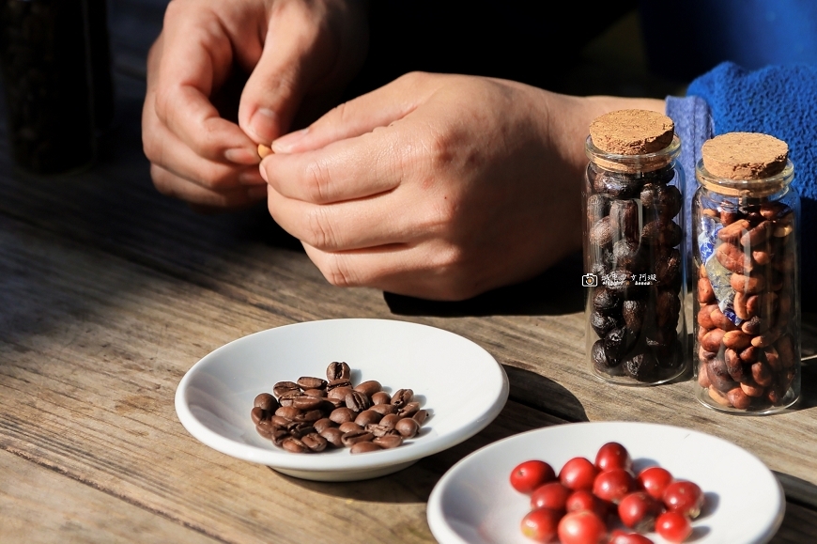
The estimated distance from the round white dish at (367,359) to the cork stopper at (745,156) is 159mm.
In actual size, the bigger of the round white dish at (367,359) and the cork stopper at (745,156) is the round white dish.
